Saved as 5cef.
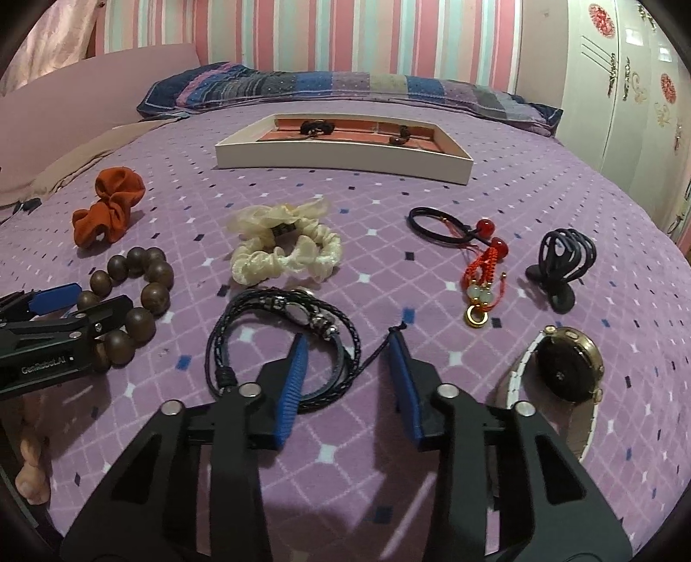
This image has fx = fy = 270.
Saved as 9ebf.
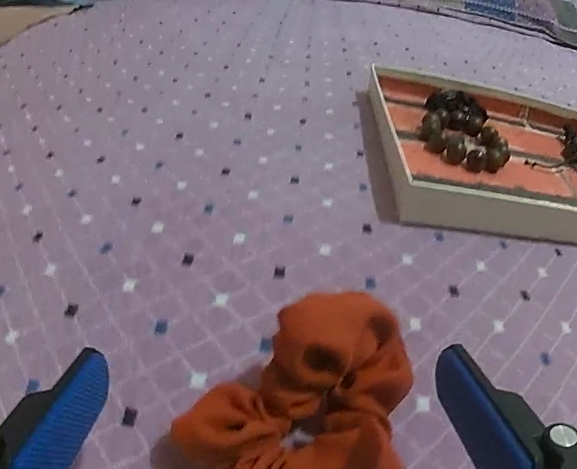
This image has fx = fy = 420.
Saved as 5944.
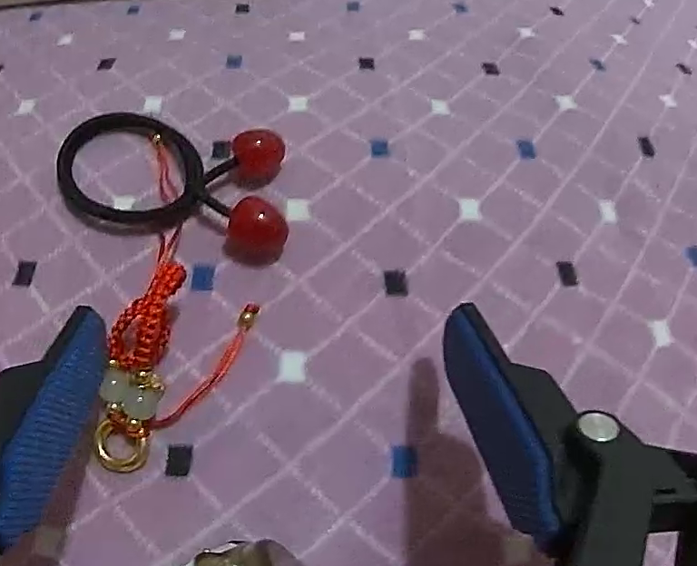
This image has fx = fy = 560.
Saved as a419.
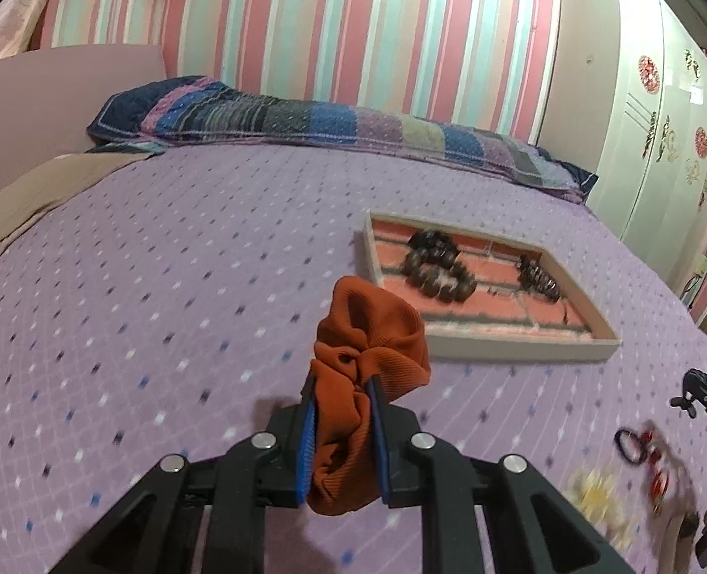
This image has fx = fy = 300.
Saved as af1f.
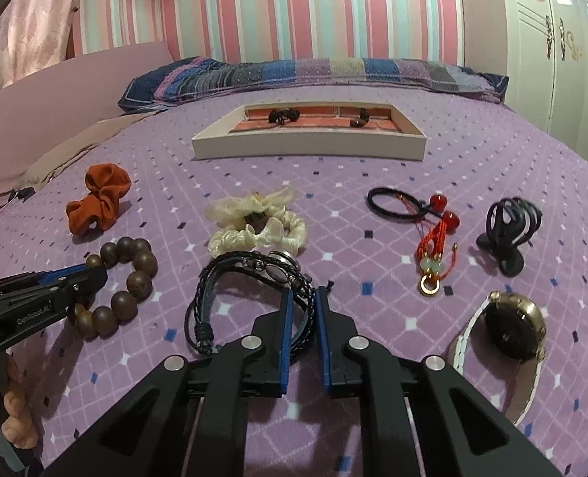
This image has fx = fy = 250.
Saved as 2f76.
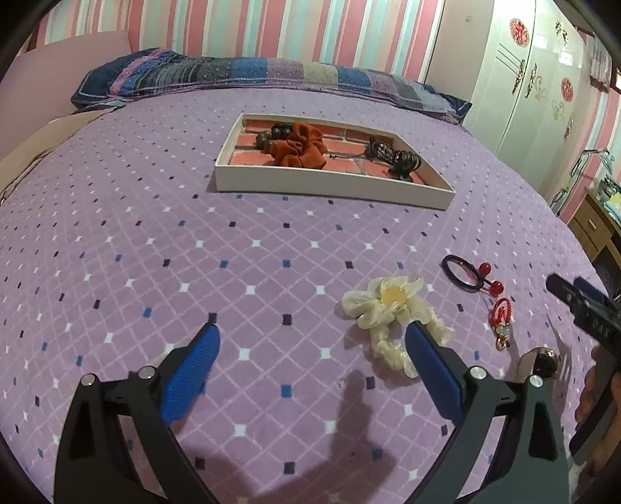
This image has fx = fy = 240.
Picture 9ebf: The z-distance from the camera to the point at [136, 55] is 21 inches.
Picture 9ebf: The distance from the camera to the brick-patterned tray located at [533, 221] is 11 inches.
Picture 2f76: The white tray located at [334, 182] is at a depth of 11 inches.
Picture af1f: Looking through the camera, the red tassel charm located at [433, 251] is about 6 inches away.
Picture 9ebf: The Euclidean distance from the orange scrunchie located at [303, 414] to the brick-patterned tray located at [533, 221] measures 9 inches.
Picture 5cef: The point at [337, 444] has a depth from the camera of 4 inches.
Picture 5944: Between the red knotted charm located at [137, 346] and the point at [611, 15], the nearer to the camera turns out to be the red knotted charm located at [137, 346].
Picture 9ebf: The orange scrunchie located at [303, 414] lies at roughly 6 inches from the camera.
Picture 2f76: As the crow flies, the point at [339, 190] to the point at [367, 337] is 7 inches.
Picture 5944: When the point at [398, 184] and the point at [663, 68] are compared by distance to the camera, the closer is the point at [398, 184].
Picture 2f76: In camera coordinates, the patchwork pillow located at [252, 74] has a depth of 32 inches.
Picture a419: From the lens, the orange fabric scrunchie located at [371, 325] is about 5 inches away.
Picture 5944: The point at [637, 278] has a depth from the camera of 6 inches.
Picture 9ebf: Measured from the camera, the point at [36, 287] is 8 inches away.
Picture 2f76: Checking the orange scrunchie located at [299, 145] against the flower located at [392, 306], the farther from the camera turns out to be the orange scrunchie.
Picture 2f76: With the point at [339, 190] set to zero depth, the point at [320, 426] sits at -6 inches.
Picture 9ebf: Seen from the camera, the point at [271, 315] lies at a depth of 8 inches.
